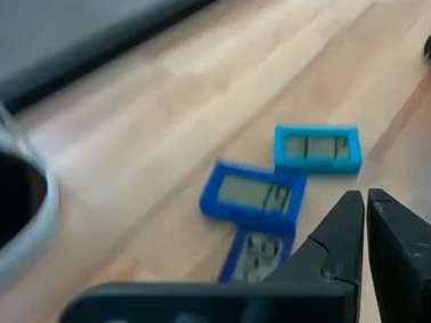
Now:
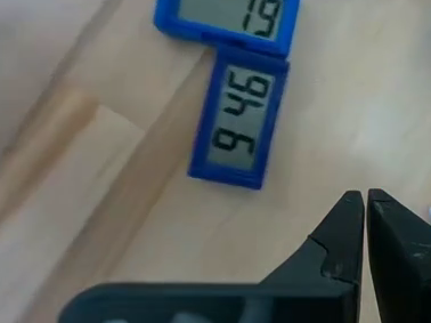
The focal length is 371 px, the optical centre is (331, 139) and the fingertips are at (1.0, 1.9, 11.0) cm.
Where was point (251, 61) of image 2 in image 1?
[266, 227]
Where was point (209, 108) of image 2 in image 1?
[229, 263]
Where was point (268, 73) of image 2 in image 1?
[279, 235]
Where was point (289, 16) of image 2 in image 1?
[296, 197]
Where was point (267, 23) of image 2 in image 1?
[280, 202]
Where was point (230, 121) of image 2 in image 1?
[245, 272]
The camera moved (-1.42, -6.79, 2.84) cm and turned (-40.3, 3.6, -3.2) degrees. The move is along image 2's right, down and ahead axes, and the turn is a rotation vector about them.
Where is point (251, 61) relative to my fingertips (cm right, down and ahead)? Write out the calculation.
In image 1: (266, 227)
Lens distortion: small
With the camera's turn undone = (266, 227) rotated by (40.3, -3.6, 3.2) degrees = (236, -56)
Shift in y = -56 − 61 = -117 px
Pixels from centre = -56 − 139 = -195 px
Depth = (focal length × move down − pixels from centre × move ahead) / shift = (371 × (-6.79) − (-195) × 2.84) / (-117) = (-2519.09 − (-553.8)) / (-117) = -1965.29 / (-117) = 16.8 cm
Right of the camera = (x − centre x) × depth / focal length = (251 − 331) × 16.8 / 371 = -3.6 cm
Down from the camera = (y − centre y) × depth / focal length = (61 − 139) × 16.8 / 371 = -3.5 cm
Offset = (right, down, depth) − fingertips = (-3.6, -3.5, 16.8) − (1.0, 1.9, 11.0) = (-4.6, -5.4, 5.8) cm
Between the fingers? no
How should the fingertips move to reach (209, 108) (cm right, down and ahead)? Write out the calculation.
In image 1: (229, 263)
Lens distortion: small
With the camera's turn undone = (229, 263) rotated by (40.3, -3.6, 3.2) degrees = (200, -17)
Shift in y = -17 − 108 = -125 px
Pixels from centre = -17 − 139 = -156 px
Depth = (focal length × move down − pixels from centre × move ahead) / shift = (371 × (-6.79) − (-156) × 2.84) / (-125) = (-2519.09 − (-443.04)) / (-125) = -2076.05 / (-125) = 16.6 cm
Right of the camera = (x − centre x) × depth / focal length = (209 − 331) × 16.6 / 371 = -5.5 cm
Down from the camera = (y − centre y) × depth / focal length = (108 − 139) × 16.6 / 371 = -1.4 cm
Offset = (right, down, depth) − fingertips = (-5.5, -1.4, 16.6) − (1.0, 1.9, 11.0) = (-6.5, -3.3, 5.6) cm
Between the fingers? no
